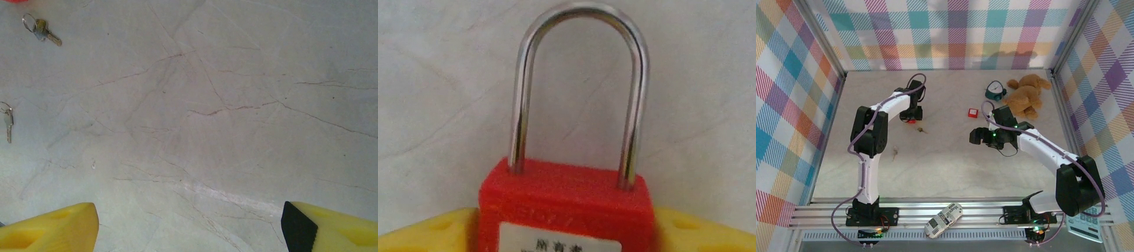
how far to strafe and how far to raise or lower to aim at the steel shackle @ (x=580, y=86)
Use mm. Return JSON. Positive means right and down.
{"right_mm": 5, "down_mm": -36}
Give me the fingertip distance to the red padlock @ (x=562, y=236). Use mm. Return JSON.
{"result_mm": 19}
How deep is the steel shackle @ (x=580, y=86) relative to the fingertips, in the gripper's pointing direction? Use mm. Return JSON.
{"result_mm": 13}
